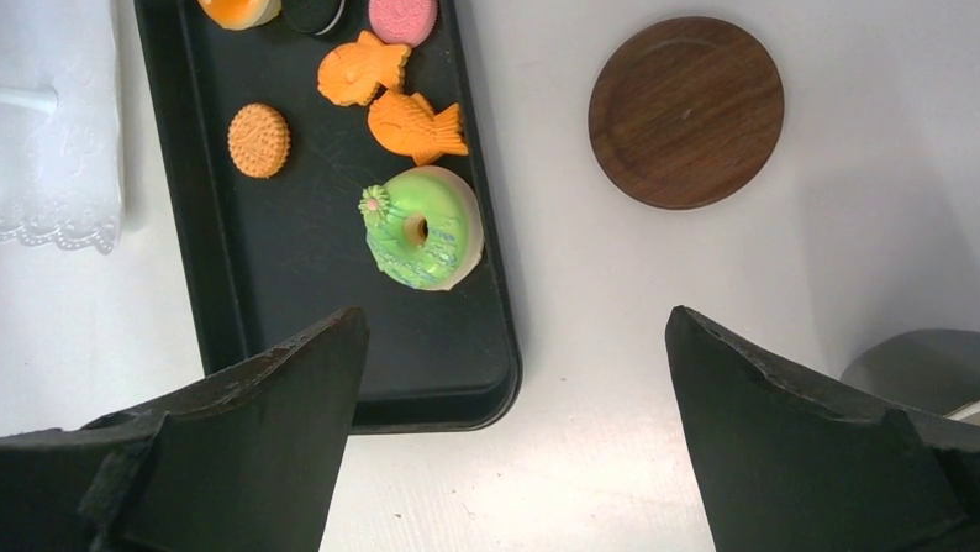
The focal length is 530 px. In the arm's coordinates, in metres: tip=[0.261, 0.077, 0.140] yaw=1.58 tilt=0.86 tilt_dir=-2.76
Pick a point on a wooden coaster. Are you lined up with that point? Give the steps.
Wooden coaster: at (686, 110)
Where the gripper would land if it went straight down: (619, 262)
Gap right in the picture ≈ 0.031 m
Gap up in the picture ≈ 0.074 m
Picture right, in the arm's axes = (cos(yaw), sin(yaw)) = (cos(1.58), sin(1.58)) = (-0.009, 1.000)
Picture up, in the arm's axes = (-sin(yaw), cos(yaw)) = (-1.000, -0.009)
Move = gap right * picture right + gap up * picture up = 0.031 * (-0.009, 1.000) + 0.074 * (-1.000, -0.009) = (-0.074, 0.030) m
New position = tip + move = (0.261, 0.077) + (-0.074, 0.030) = (0.187, 0.107) m
Distance to move = sqrt((-0.074)^2 + 0.030^2) = 0.080 m
Lined up (within 0.02 m)? 0.080 >= 0.02, so no
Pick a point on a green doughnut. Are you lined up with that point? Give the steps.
Green doughnut: at (421, 227)
Where the gripper would land if it went straight down: (619, 262)
Gap right in the picture ≈ -0.107 m
Gap up in the picture ≈ 0.015 m
Picture right, in the arm's axes = (cos(yaw), sin(yaw)) = (cos(1.58), sin(1.58)) = (-0.009, 1.000)
Picture up, in the arm's axes = (-sin(yaw), cos(yaw)) = (-1.000, -0.009)
Move = gap right * picture right + gap up * picture up = -0.107 * (-0.009, 1.000) + 0.015 * (-1.000, -0.009) = (-0.014, -0.107) m
New position = tip + move = (0.261, 0.077) + (-0.014, -0.107) = (0.247, -0.030) m
Distance to move = sqrt((-0.014)^2 + (-0.107)^2) = 0.108 m
Lined up (within 0.02 m)? 0.108 >= 0.02, so no
